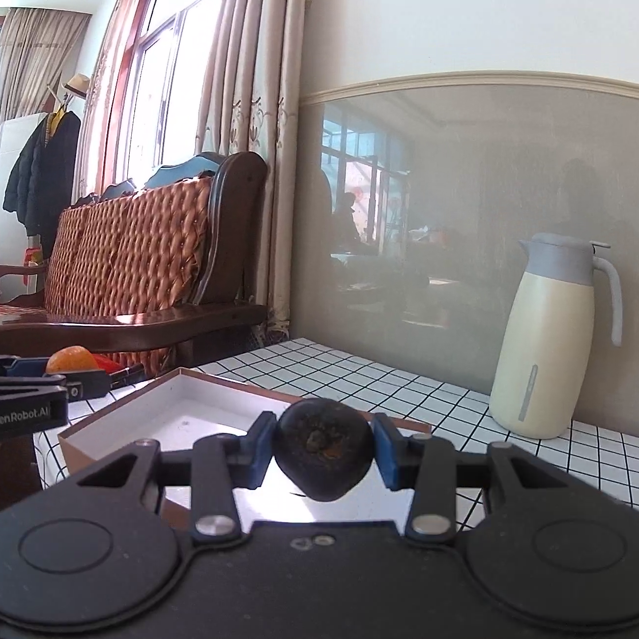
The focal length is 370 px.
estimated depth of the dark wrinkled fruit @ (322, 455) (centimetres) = 12
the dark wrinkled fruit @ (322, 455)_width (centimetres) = 4
